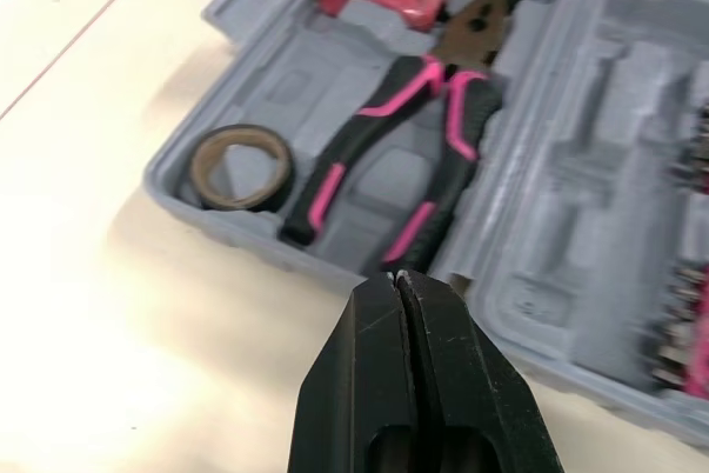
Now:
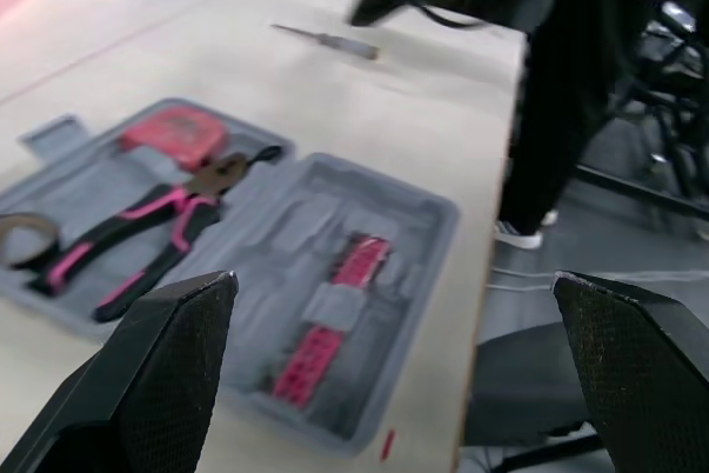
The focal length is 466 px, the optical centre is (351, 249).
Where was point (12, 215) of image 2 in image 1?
[223, 131]
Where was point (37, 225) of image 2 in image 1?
[258, 141]
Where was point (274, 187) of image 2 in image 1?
[561, 40]
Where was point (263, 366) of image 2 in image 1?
[642, 341]
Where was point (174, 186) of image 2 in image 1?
[422, 58]
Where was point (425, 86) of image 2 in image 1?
out of view
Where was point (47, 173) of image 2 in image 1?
[244, 61]
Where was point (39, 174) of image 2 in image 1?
[238, 64]
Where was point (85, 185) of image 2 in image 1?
[296, 72]
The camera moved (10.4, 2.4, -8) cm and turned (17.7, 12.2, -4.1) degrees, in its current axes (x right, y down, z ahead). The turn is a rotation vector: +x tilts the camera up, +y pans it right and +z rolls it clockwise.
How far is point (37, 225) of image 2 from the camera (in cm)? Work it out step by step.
Same point in image 1: (258, 141)
Lens distortion: small
With the camera's turn undone = (258, 141) rotated by (-17.7, -12.2, 4.1) degrees = (155, 275)
Parallax in x = 155 − 37 = 118 px
Pixels from centre = 155 − 351 = -196 px
Depth = (focal length × move right − pixels from centre × move ahead) ÷ parallax = (466 × 10.4 − (-196) × (-8)) ÷ 118 = (4846.4 − 1568) ÷ 118 = 3278.4 ÷ 118 = 27.8 cm
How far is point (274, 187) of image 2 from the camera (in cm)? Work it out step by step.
Same point in image 1: (561, 40)
Lens distortion: small
With the camera's turn undone = (561, 40) rotated by (-17.7, -12.2, 4.1) degrees = (447, 214)
Parallax in x = 447 − 274 = 173 px
Pixels from centre = 447 − 351 = 96 px
Depth = (focal length × move right − pixels from centre × move ahead) ÷ parallax = (466 × 10.4 − 96 × (-8)) ÷ 173 = (4846.4 − (-768)) ÷ 173 = 5614.4 ÷ 173 = 32.5 cm
